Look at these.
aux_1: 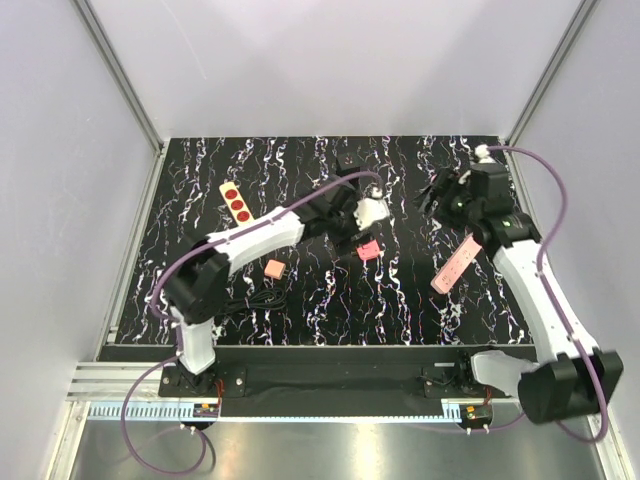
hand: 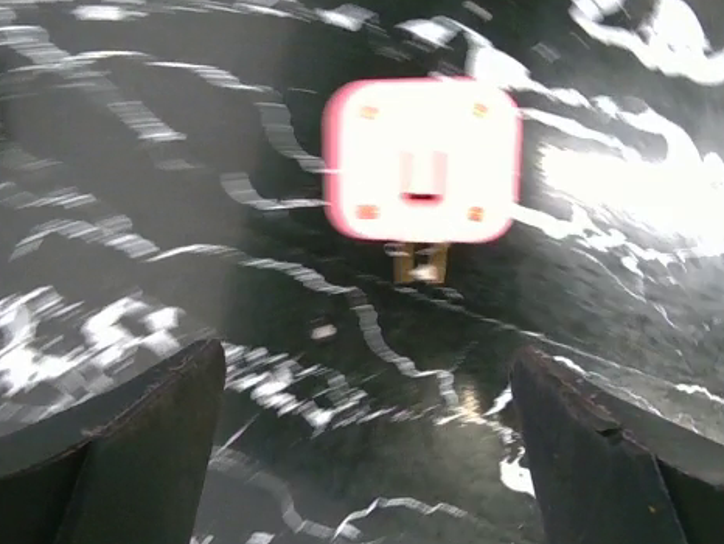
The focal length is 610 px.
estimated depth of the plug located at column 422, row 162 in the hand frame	8.7 inches
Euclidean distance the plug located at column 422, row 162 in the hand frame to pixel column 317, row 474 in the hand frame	5.5 inches
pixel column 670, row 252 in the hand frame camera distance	8.6 inches
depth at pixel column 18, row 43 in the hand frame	10.5 inches
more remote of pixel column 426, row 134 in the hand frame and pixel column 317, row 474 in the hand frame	pixel column 317, row 474 in the hand frame
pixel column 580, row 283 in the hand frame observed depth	8.9 inches
